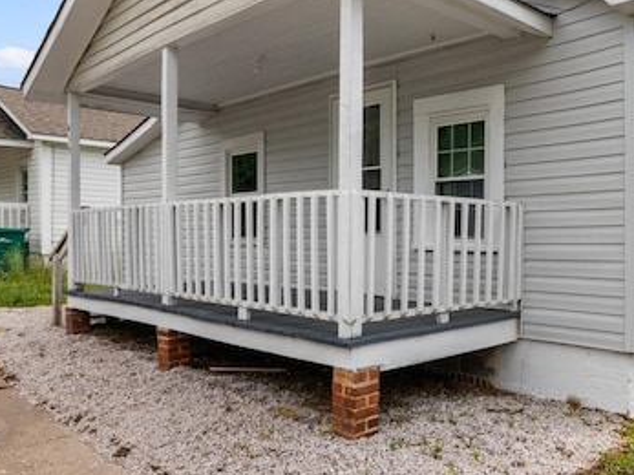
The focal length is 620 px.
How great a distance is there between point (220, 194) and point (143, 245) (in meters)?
2.71

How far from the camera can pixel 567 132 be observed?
4714 mm

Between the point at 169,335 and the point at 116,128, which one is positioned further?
the point at 116,128

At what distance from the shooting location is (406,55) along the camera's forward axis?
233 inches

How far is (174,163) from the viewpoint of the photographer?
5.91 metres

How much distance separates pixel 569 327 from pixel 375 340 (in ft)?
5.86

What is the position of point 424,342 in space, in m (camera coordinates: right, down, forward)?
(0.77, 0.73, 4.38)

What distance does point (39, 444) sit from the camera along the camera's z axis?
457 cm

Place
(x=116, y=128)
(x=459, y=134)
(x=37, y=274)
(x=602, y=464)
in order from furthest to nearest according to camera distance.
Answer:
(x=116, y=128) > (x=37, y=274) > (x=459, y=134) > (x=602, y=464)

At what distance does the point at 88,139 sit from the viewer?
1686 centimetres

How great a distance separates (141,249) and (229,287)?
1.67m

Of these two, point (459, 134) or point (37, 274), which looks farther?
point (37, 274)

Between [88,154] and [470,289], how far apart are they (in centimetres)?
1418

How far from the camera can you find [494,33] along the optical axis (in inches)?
194

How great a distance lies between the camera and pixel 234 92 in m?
8.10

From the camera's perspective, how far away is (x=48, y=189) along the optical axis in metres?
16.3

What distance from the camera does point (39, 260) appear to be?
16.4 meters

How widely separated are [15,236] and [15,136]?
287 centimetres

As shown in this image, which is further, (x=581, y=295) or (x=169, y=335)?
(x=169, y=335)

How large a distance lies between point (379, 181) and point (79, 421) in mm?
3354

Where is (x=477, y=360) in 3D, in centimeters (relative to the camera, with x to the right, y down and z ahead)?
(144, 109, 548)

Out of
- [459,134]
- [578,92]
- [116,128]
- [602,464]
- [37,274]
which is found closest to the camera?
[602,464]

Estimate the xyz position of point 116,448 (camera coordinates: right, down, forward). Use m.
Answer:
(-1.24, 1.32, 4.35)
